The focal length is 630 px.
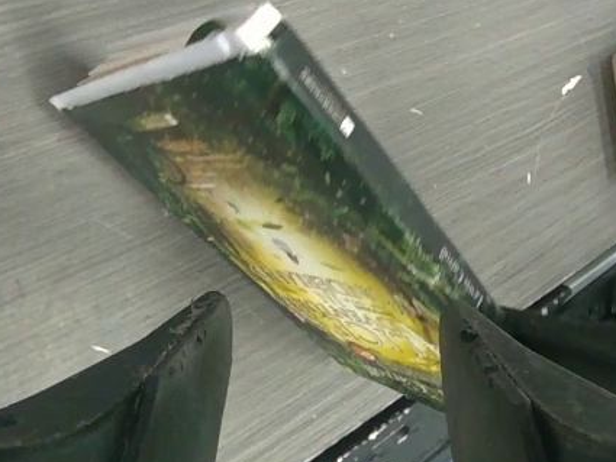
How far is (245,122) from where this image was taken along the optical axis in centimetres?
18.3

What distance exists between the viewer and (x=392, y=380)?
1.061ft

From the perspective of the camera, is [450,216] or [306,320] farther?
[450,216]

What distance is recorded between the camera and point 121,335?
314 mm

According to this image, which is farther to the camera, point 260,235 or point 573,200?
point 573,200

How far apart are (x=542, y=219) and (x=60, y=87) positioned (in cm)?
36.1

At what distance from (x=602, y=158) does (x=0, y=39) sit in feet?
1.50

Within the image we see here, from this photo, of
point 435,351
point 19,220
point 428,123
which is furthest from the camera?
point 428,123

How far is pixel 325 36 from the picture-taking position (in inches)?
14.26

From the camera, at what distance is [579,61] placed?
49.4 cm

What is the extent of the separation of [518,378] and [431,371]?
0.19m

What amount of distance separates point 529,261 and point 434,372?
0.803ft

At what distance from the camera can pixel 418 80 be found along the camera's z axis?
1.323ft

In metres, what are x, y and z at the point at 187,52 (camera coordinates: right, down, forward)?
(-0.033, -0.049, 0.173)

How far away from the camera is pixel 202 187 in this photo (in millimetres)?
254

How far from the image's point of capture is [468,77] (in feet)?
1.40

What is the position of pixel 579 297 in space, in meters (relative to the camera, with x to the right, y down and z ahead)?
(0.227, 0.056, 0.511)

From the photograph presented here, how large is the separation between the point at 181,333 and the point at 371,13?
0.31m

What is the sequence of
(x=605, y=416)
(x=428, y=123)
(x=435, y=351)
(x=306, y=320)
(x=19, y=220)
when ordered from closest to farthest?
(x=605, y=416) < (x=435, y=351) < (x=19, y=220) < (x=306, y=320) < (x=428, y=123)

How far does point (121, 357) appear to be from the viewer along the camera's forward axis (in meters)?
0.10

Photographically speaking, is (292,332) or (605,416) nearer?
(605,416)

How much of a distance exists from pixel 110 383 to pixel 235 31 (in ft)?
0.31

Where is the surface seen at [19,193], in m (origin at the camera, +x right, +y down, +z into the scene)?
(-0.128, -0.017, 0.284)
